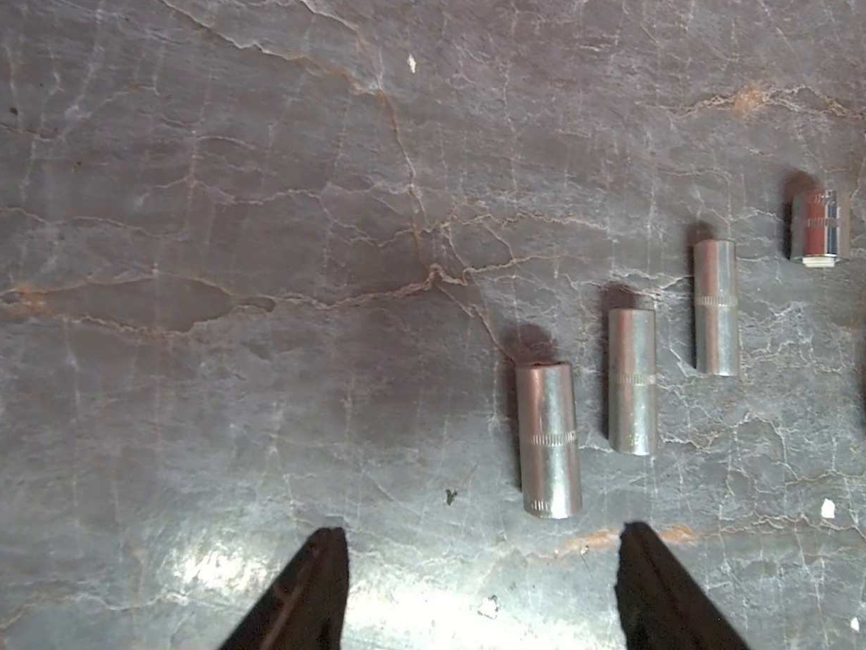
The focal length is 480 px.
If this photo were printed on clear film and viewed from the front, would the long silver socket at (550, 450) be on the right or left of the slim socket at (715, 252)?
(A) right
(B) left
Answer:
B
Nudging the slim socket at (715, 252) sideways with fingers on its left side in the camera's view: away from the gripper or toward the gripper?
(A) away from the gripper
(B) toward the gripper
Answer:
A
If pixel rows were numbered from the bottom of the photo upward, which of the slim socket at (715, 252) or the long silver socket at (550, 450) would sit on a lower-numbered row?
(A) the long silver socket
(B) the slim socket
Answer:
A
